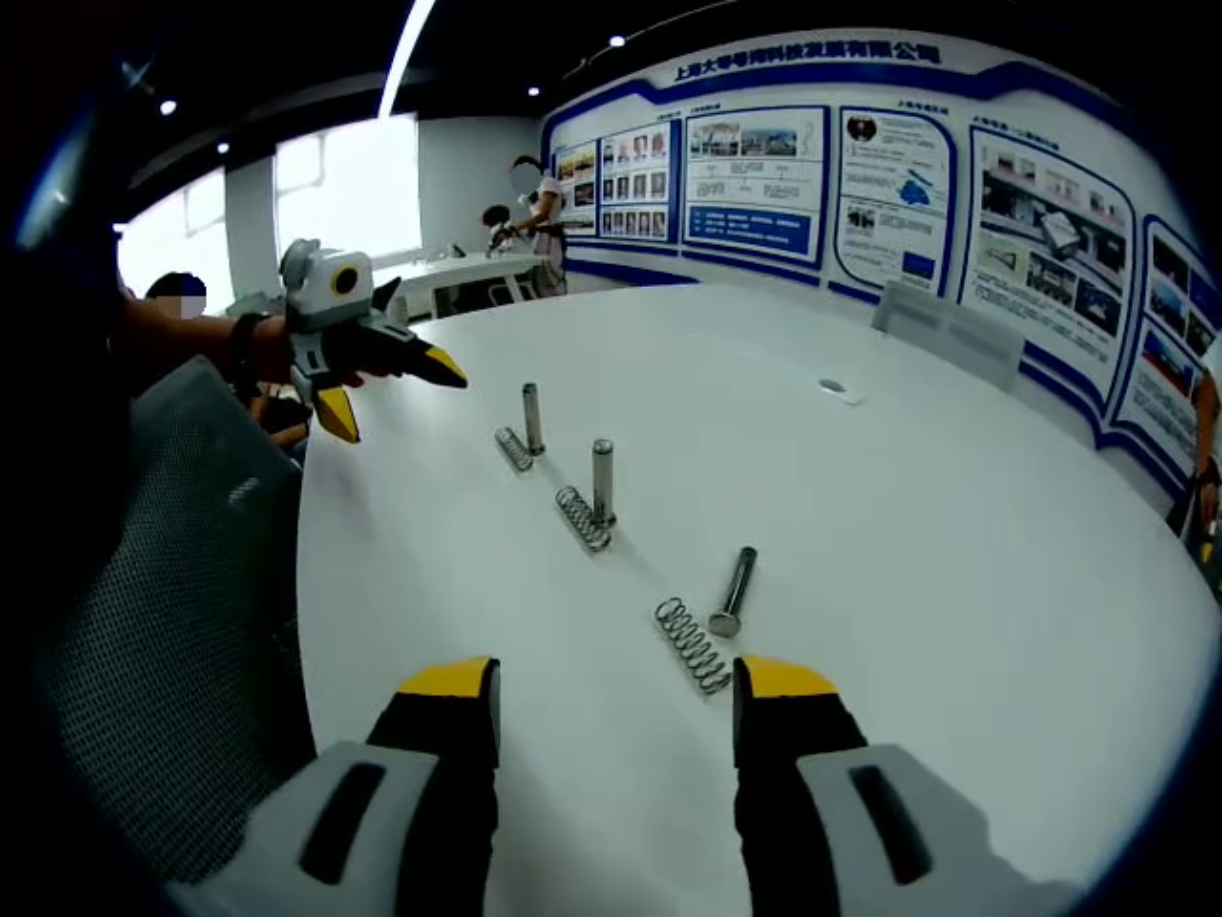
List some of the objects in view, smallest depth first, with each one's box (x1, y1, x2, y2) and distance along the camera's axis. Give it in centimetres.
metal pin: [708, 546, 758, 638]; 18.4 cm
metal spring: [655, 596, 731, 695]; 19.1 cm
metal pin: [592, 439, 617, 527]; 22.5 cm
metal spring: [556, 485, 611, 552]; 25.9 cm
metal pin: [523, 382, 546, 455]; 32.2 cm
metal spring: [495, 426, 533, 472]; 32.9 cm
blue white wall poster: [684, 107, 827, 262]; 191.1 cm
blue white wall poster: [598, 122, 674, 241]; 276.8 cm
blue white wall poster: [556, 141, 596, 235]; 320.8 cm

